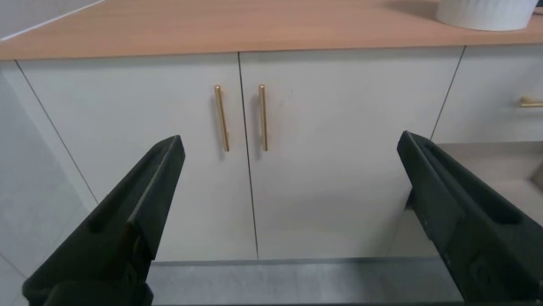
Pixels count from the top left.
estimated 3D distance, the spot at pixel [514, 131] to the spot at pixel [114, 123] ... 862 mm
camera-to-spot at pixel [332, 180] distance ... 712 mm
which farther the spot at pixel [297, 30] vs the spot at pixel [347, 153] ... The spot at pixel [347, 153]
